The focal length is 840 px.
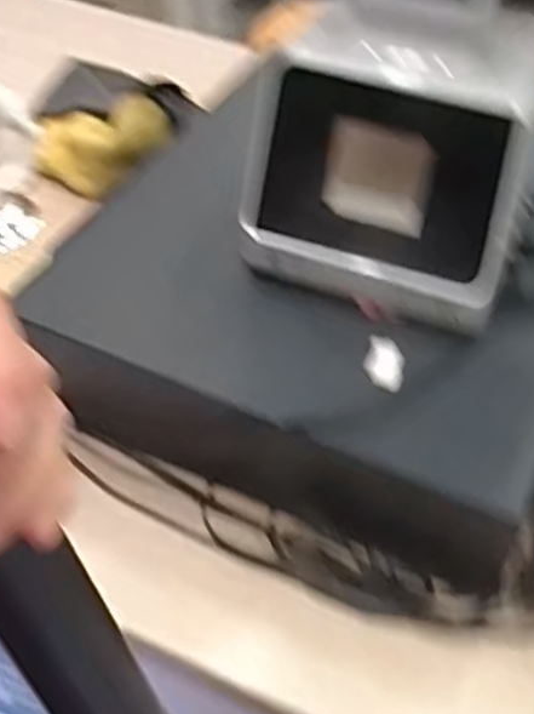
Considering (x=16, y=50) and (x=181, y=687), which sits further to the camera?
(x=181, y=687)

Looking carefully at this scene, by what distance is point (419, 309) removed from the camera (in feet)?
1.595

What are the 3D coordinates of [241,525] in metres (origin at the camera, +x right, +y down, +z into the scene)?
(-0.015, 0.104, 0.525)

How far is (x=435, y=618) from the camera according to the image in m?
0.475

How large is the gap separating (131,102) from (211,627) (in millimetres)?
425

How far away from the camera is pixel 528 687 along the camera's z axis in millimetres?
451

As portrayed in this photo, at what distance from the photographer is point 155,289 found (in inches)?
19.91

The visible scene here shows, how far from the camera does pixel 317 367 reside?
483 millimetres

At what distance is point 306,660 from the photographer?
18.16 inches

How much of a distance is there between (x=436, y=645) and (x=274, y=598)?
95mm

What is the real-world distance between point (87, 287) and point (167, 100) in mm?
250

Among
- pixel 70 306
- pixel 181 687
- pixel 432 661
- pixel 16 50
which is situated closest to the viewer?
pixel 432 661

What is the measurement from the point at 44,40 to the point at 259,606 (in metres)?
0.696

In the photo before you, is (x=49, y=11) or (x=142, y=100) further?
(x=49, y=11)

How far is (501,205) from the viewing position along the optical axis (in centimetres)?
45.3

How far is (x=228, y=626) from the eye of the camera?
0.476 metres

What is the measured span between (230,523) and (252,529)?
1.5cm

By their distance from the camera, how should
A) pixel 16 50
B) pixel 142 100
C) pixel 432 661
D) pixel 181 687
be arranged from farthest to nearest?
pixel 181 687 > pixel 16 50 > pixel 142 100 > pixel 432 661

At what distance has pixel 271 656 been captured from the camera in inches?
18.28

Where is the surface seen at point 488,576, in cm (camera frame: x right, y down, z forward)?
(13.0, 12.8, 48.6)

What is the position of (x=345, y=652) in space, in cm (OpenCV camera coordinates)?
(4.4, 16.1, 46.3)

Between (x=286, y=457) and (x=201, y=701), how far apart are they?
0.789 m

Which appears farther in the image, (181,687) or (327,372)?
(181,687)
